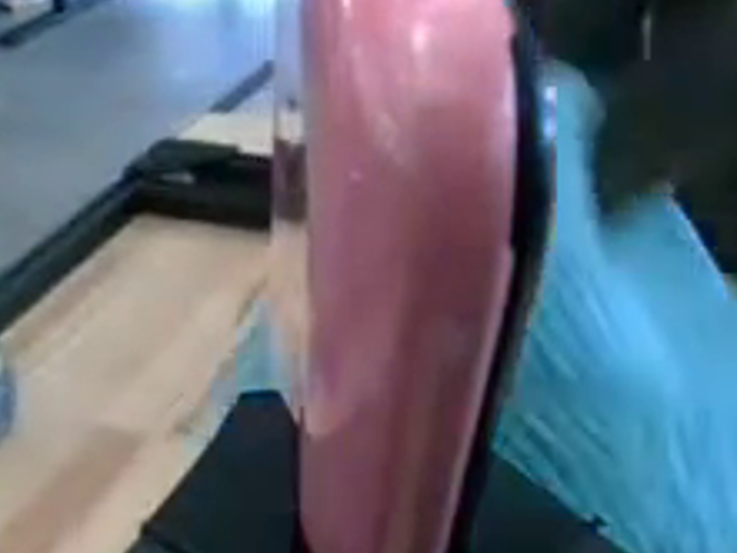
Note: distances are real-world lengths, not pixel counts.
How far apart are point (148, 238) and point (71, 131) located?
258.8cm

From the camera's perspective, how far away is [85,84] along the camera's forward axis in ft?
11.455

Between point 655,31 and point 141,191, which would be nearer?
point 655,31

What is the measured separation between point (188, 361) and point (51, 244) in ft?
0.500

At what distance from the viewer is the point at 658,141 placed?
0.175 meters

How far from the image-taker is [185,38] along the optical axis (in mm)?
3849

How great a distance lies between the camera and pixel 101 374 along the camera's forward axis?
22.33 inches

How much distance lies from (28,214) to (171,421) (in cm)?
229.7

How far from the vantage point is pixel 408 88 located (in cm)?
5.4

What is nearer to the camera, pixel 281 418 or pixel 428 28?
pixel 428 28

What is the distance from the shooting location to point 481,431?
0.064 m

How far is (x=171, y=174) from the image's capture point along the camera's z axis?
2.443 ft

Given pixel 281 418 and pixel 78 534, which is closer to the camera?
pixel 281 418

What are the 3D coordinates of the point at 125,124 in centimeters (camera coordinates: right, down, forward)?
(-73.5, -45.4, 318.2)

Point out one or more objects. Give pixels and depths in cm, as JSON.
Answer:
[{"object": "phone", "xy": [385, 161], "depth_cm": 5.4}]

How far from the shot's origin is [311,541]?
0.243ft

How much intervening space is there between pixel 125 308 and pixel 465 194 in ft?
1.940

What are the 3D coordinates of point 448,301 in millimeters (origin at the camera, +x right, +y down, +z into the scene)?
(4, 1, 57)
